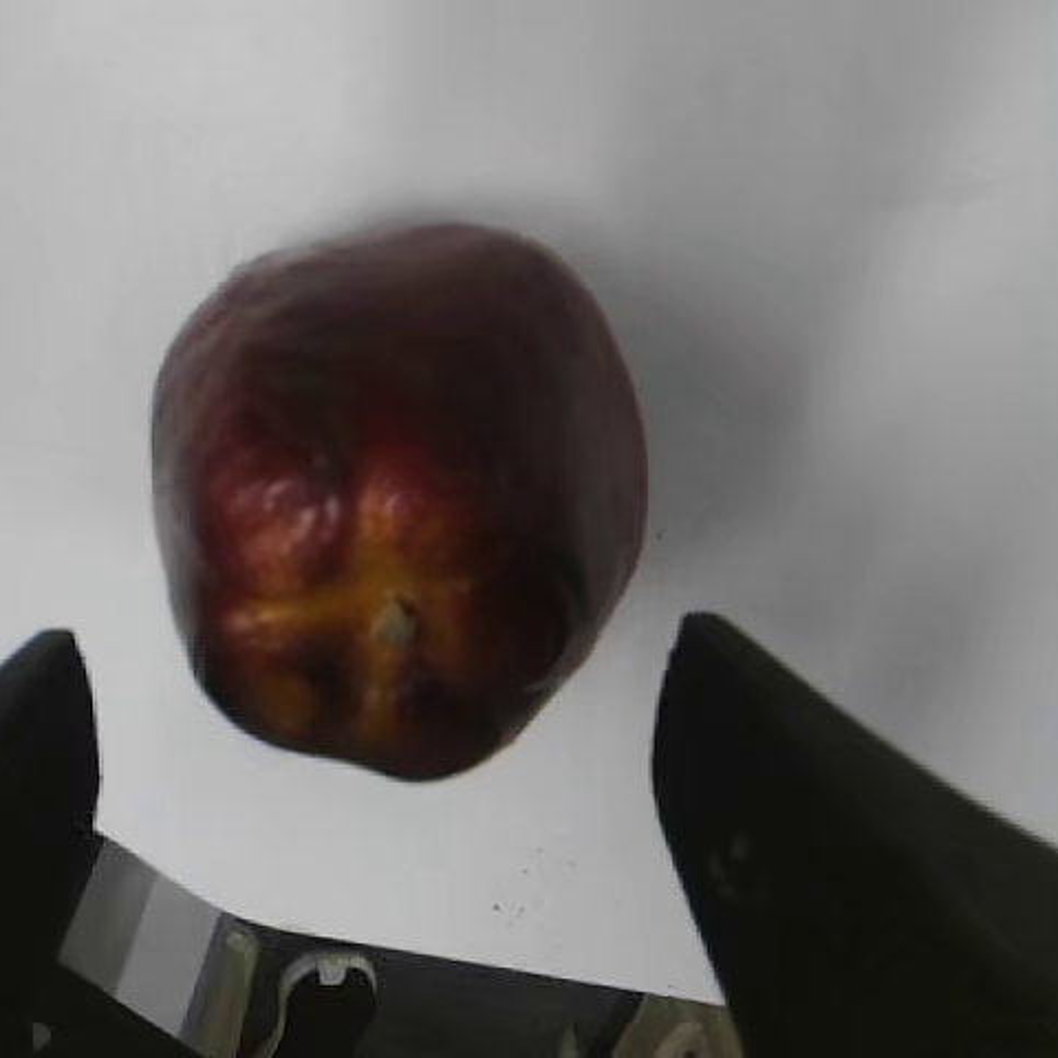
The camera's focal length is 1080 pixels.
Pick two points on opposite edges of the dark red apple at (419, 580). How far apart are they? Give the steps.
True size ≈ 6.3 cm
Opposite edges: (351, 239), (458, 771)
Size in pixels = √((458 - 351)² + (771 - 239)²) = 543 px
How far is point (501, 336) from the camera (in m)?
0.113
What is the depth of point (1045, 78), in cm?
15.4
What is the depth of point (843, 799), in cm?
8.3
